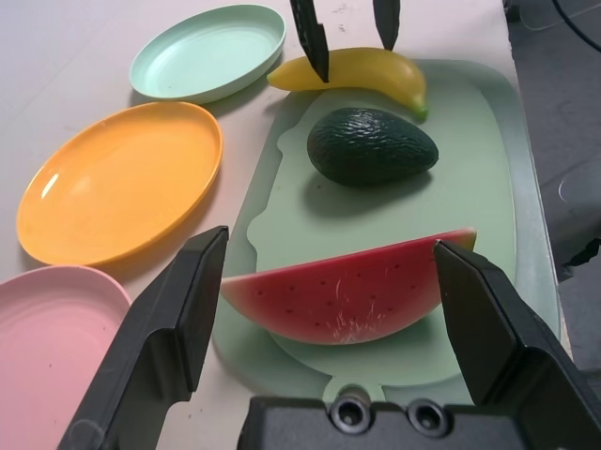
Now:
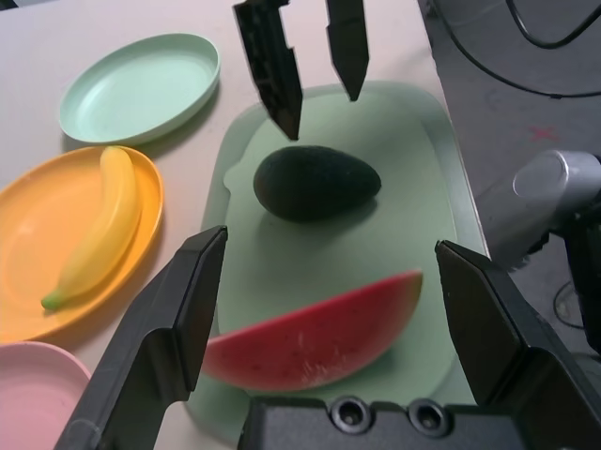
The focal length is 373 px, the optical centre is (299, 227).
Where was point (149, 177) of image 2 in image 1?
[210, 133]
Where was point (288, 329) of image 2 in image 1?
[326, 275]
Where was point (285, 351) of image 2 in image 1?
[320, 298]
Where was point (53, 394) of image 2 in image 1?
[100, 318]
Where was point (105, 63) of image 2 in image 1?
[178, 27]
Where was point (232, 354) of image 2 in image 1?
[268, 293]
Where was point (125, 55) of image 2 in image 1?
[197, 21]
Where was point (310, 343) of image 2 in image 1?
[346, 294]
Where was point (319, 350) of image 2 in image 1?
[355, 302]
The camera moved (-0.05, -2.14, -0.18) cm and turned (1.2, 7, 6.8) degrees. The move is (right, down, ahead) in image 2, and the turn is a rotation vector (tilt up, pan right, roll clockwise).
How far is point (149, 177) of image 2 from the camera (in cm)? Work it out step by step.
In image 1: (210, 133)
Lens distortion: small
With the camera's turn undone = (210, 133) rotated by (-1.2, -7, -6.8) degrees = (150, 152)
Parallax in y = 152 - 177 = -25 px
Pixels from centre = 152 - 227 = -75 px
Depth = (focal length * move down - pixels from centre * move ahead) / parallax = (373 * (-2.14) - (-75) * (-0.18)) / (-25) = (-798.22 - 13.5) / (-25) = -811.72 / (-25) = 32.5 cm
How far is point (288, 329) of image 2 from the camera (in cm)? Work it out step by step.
In image 1: (326, 275)
Lens distortion: small
With the camera's turn undone = (326, 275) rotated by (-1.2, -7, -6.8) degrees = (286, 282)
Parallax in y = 282 - 329 = -47 px
Pixels from centre = 282 - 227 = 55 px
Depth = (focal length * move down - pixels from centre * move ahead) / parallax = (373 * (-2.14) - 55 * (-0.18)) / (-47) = (-798.22 - (-9.9)) / (-47) = -788.32 / (-47) = 16.8 cm
